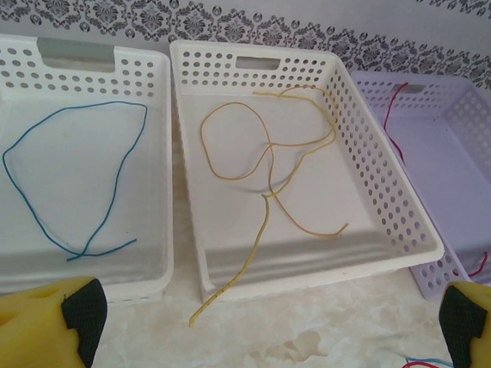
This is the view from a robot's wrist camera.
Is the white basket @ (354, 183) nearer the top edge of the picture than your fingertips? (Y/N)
Y

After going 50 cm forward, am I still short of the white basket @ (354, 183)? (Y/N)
N

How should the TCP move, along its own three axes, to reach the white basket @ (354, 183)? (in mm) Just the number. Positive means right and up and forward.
(117, -152, 357)

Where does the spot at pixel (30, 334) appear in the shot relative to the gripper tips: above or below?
below

